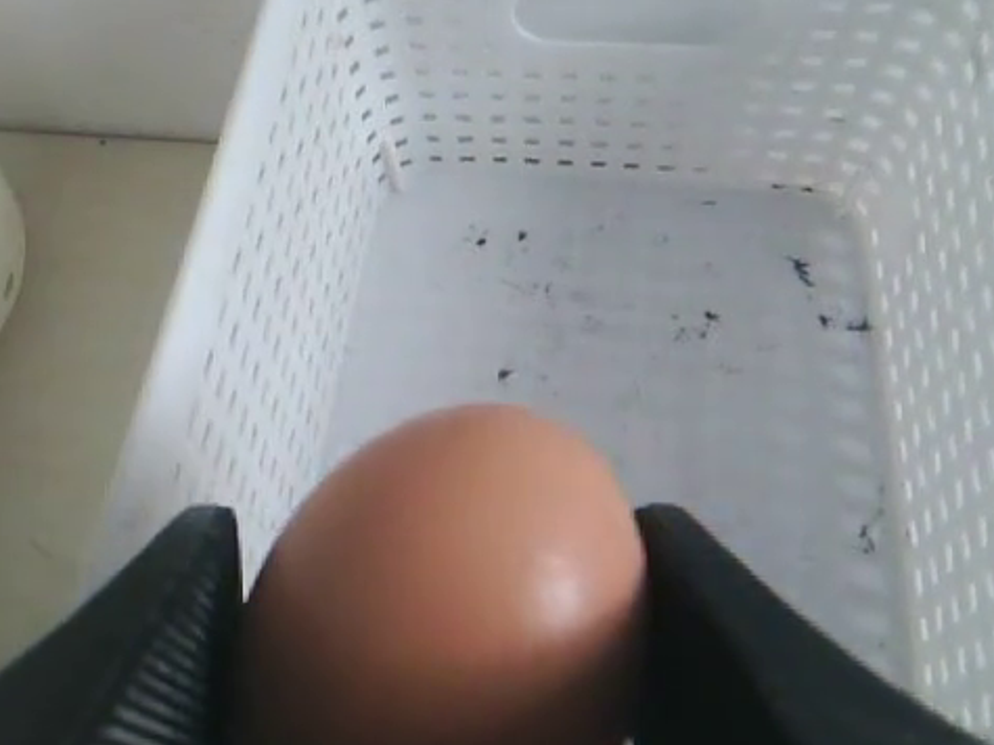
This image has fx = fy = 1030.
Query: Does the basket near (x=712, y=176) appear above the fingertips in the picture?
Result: yes
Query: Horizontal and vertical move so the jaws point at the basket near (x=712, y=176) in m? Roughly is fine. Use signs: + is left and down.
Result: -0.08, -0.01
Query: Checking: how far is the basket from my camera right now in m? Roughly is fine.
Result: 0.27
